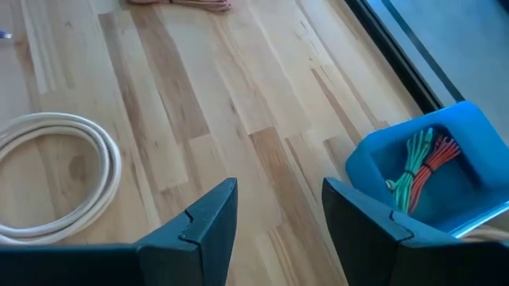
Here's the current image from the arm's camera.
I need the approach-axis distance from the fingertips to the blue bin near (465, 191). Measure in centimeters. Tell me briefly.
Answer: Estimated 21.4 centimeters.
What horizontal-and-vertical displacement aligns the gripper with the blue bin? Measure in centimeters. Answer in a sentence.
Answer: You'd go 27.5 centimeters to the right and 13.0 centimeters down.
